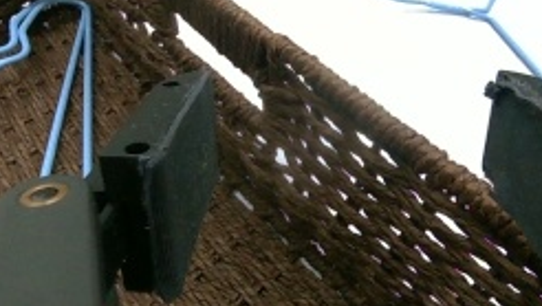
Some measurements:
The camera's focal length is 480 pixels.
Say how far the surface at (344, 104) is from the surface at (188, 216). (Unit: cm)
Around 8.7 cm, point to point.

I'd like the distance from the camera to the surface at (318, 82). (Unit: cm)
Around 17.1 cm.

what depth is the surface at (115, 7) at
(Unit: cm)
Around 30.0 cm.

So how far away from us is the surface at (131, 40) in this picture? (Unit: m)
About 0.298 m.

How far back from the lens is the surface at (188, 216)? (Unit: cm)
The camera is 9.5 cm from the surface at (188, 216).

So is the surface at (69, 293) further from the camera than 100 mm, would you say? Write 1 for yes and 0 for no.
0

